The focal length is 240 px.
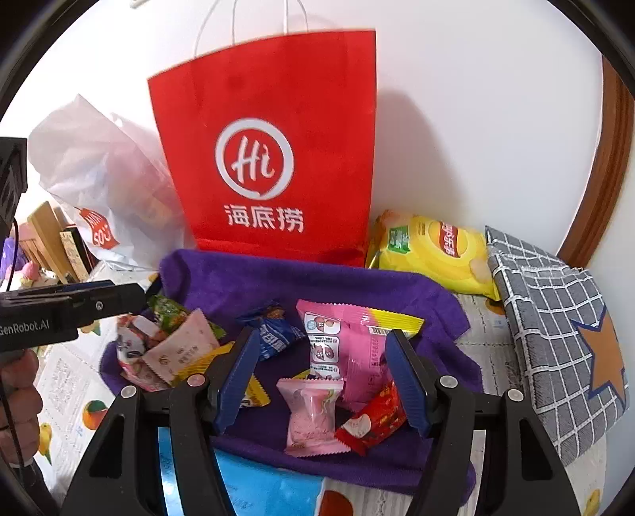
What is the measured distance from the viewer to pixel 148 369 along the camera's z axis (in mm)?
173

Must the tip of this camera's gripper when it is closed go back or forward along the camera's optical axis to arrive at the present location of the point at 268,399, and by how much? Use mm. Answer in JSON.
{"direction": "forward", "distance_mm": 67}

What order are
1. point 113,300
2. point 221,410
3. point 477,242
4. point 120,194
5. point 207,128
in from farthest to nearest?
point 477,242, point 120,194, point 207,128, point 113,300, point 221,410

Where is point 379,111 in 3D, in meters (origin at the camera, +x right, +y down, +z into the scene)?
(0.074, -0.206, 0.263)

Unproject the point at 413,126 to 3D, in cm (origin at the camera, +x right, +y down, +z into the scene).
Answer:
(12.1, -19.1, 26.7)

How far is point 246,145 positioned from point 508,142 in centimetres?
35.5

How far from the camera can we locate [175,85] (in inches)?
5.98

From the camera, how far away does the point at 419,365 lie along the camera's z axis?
0.261 ft

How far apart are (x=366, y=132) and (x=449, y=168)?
0.198 meters

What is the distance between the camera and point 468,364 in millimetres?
174

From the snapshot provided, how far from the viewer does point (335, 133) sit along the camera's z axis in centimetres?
17.7

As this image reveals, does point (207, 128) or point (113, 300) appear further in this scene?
point (207, 128)

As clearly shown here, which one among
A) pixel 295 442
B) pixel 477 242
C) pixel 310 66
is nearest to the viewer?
pixel 310 66

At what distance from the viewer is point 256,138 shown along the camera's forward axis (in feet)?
0.629

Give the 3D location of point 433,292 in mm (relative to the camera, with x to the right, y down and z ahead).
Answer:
(117, 23, 237)

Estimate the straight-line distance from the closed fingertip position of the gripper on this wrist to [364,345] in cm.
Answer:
5.5

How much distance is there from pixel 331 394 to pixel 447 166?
12.69 inches

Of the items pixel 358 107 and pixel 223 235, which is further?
pixel 223 235

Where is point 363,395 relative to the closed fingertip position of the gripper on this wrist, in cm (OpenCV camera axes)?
(3.0, 5.9, 3.8)

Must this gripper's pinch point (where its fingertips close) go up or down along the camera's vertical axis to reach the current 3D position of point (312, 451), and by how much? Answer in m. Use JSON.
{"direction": "down", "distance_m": 0.105}

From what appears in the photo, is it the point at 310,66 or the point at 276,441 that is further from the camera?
the point at 276,441

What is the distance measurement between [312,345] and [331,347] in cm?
1.6

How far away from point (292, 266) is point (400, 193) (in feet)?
0.632

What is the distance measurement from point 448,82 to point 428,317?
0.295 meters

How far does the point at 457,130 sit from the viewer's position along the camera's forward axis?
10.13 inches

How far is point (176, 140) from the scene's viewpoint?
198 millimetres

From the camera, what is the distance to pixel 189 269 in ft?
0.993
